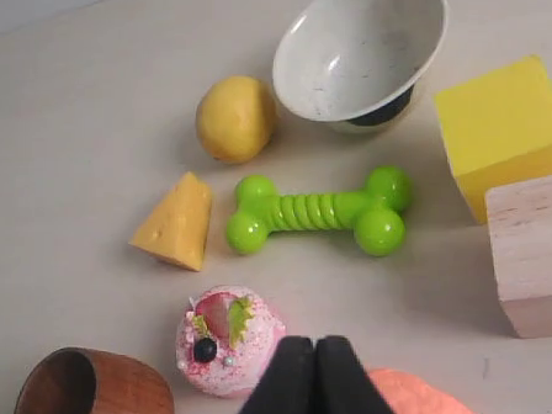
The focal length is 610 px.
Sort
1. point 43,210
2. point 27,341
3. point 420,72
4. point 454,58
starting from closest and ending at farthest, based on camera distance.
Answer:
point 420,72, point 454,58, point 27,341, point 43,210

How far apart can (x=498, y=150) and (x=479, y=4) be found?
181 millimetres

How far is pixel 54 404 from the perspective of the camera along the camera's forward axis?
1.278ft

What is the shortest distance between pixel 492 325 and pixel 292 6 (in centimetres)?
35.0

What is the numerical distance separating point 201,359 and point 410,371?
123 mm

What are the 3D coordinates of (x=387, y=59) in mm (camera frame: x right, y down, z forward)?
(84, -111, 454)

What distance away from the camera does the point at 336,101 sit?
1.501 feet

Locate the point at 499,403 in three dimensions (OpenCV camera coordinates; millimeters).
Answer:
(116, 102, 309)

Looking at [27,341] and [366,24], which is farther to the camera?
[27,341]

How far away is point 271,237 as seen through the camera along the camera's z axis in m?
0.439

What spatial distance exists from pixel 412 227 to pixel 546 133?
0.109m

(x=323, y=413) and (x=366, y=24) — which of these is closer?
(x=323, y=413)

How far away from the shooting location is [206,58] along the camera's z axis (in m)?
0.584

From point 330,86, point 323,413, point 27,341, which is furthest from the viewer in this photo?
point 27,341

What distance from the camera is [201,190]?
47.8cm

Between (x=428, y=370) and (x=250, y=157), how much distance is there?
213mm

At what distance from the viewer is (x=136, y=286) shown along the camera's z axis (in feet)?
1.599

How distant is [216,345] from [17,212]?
1.133 ft

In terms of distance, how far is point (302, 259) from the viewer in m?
0.416

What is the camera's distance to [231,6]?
1.982ft

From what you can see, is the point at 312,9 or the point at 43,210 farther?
the point at 43,210

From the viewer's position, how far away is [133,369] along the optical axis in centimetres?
38.3

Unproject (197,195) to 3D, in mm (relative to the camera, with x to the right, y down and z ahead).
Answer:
(-60, -9, 472)
